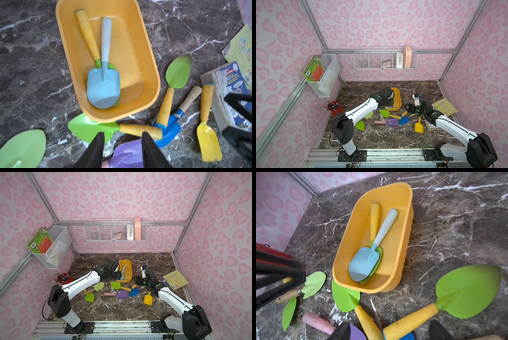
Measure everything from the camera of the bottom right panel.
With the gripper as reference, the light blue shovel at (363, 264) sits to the left.
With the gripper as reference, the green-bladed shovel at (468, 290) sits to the right.
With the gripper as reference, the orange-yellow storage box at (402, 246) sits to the right.
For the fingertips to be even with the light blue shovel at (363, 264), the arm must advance 7.4 inches.
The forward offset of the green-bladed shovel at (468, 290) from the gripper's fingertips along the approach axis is 3.6 inches.
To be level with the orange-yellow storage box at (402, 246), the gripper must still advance 5.3 inches.
